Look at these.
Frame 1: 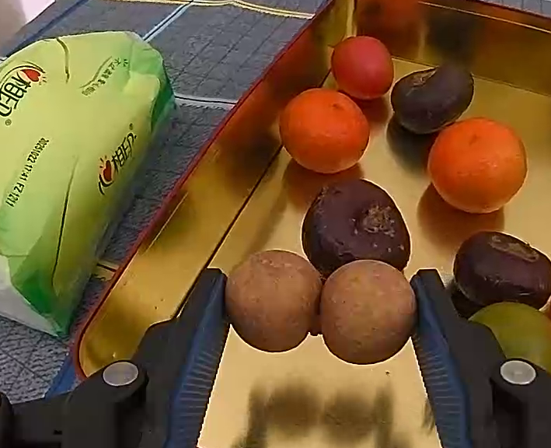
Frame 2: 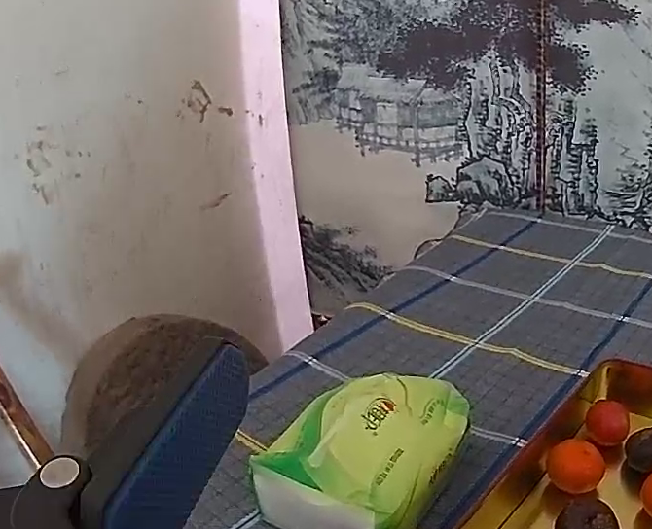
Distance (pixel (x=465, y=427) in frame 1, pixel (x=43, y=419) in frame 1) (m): 0.072
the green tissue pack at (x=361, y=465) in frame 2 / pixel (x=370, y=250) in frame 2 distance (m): 0.812
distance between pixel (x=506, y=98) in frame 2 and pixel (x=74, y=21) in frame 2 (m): 0.699
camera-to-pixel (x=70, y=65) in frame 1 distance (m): 0.190
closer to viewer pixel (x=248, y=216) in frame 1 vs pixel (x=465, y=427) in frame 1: pixel (x=465, y=427) in frame 1
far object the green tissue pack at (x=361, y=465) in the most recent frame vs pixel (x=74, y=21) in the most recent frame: pixel (x=74, y=21) in the most recent frame
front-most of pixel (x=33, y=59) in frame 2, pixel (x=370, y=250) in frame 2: pixel (x=33, y=59) in frame 2
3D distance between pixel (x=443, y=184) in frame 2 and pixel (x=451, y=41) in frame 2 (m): 0.242
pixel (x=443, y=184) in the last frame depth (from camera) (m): 0.988
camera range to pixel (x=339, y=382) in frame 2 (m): 0.520
